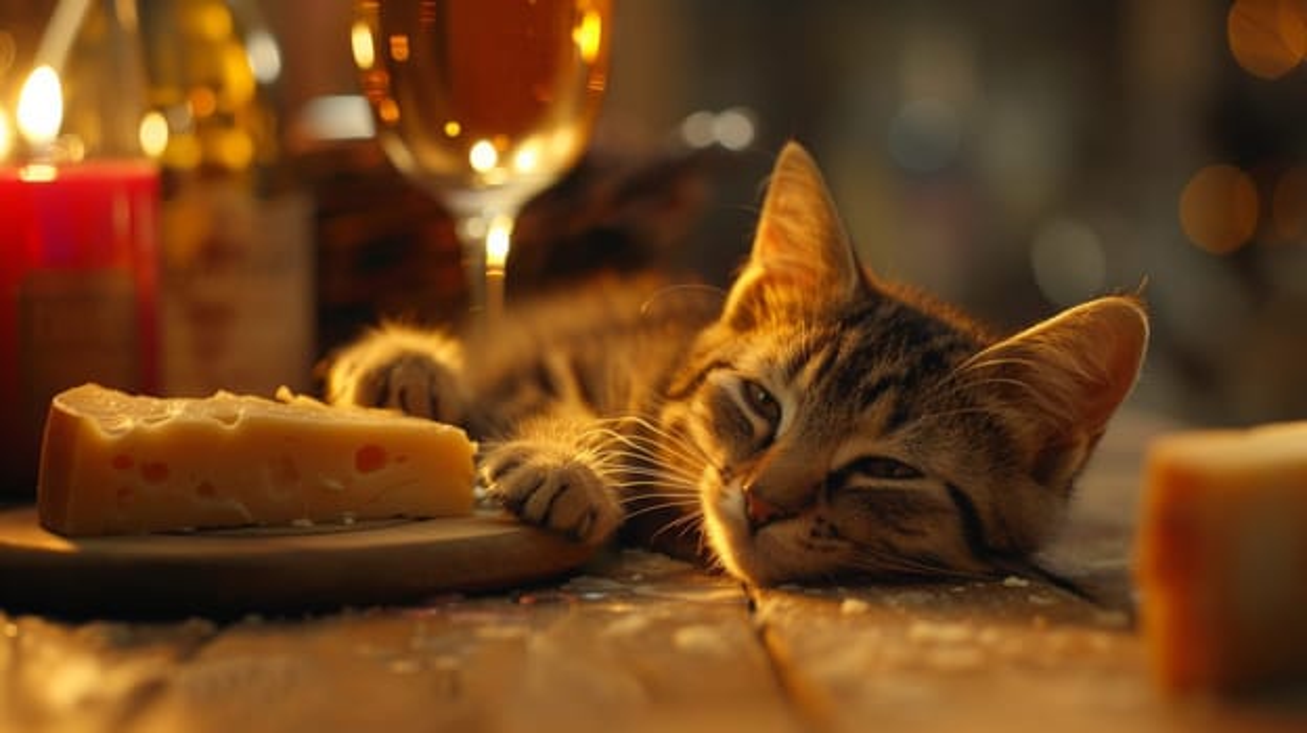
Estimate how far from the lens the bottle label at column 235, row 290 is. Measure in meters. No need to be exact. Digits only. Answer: 0.81
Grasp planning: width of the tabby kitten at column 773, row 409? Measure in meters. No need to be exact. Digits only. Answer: 0.13
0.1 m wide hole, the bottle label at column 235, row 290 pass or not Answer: Yep.
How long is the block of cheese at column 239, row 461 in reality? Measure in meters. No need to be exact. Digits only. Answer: 0.11
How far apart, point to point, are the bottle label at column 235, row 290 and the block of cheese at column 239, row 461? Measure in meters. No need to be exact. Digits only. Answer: 0.21
